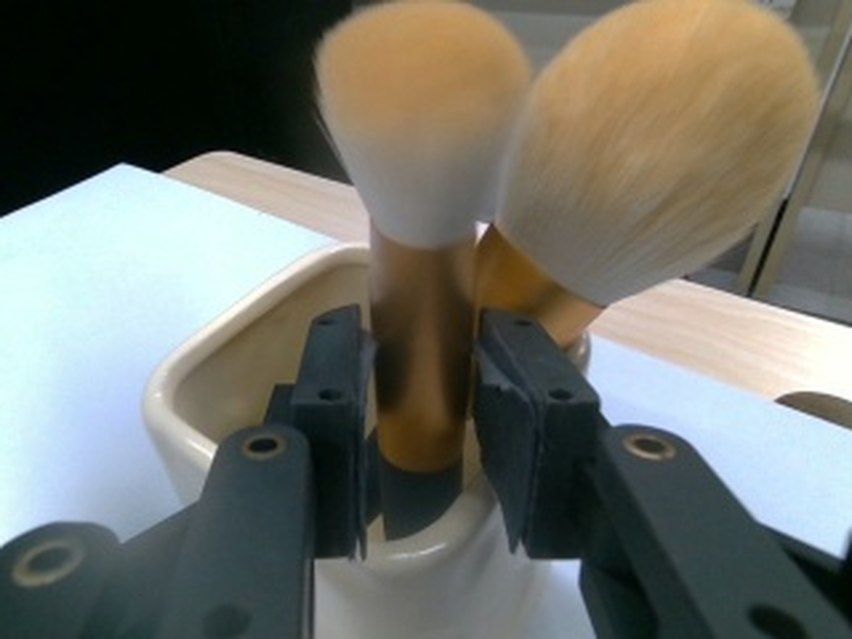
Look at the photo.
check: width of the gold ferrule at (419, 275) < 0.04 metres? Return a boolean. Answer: true
